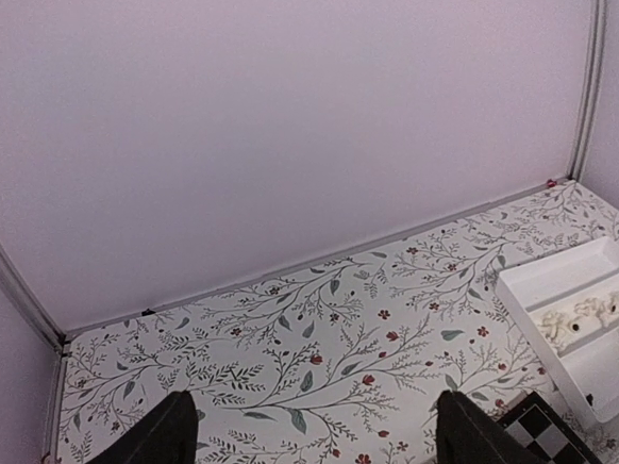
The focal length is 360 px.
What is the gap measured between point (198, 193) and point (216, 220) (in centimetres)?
5.4

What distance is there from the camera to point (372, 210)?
2.007 ft

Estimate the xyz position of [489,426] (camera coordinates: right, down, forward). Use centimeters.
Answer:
(4.2, 4.5, 6.9)

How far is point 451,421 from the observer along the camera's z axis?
0.267ft

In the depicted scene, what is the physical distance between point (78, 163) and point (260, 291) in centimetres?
33.4

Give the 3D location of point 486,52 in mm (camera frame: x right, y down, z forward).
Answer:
(296, -300, 507)

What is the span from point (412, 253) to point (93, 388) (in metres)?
0.55

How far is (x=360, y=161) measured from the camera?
1.811 feet

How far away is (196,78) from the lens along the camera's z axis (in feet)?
1.35

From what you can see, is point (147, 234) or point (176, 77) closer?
point (176, 77)

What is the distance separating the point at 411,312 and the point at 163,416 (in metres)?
0.46

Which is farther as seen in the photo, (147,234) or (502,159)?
(502,159)

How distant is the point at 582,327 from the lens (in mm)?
397

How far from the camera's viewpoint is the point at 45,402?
0.44 m

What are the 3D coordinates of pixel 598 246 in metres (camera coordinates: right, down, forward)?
(0.509, 0.027, 0.500)

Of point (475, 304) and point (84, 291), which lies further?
point (84, 291)

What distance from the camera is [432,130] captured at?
56.1cm

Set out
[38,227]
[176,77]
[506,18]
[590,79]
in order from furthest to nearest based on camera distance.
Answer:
1. [590,79]
2. [506,18]
3. [38,227]
4. [176,77]

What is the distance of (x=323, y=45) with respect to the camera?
43.7 centimetres

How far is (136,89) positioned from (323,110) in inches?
10.01

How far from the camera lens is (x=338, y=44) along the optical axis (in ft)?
1.45

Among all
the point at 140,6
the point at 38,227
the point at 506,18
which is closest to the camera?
the point at 140,6

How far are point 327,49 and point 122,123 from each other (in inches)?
11.22
